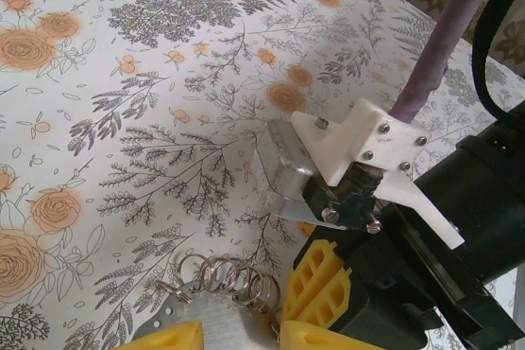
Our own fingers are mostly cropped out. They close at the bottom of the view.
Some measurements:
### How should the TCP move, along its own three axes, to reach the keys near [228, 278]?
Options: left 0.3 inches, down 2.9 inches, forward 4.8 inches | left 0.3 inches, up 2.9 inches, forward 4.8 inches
left 0.3 inches, down 2.9 inches, forward 4.8 inches

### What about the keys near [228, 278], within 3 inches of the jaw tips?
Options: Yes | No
No

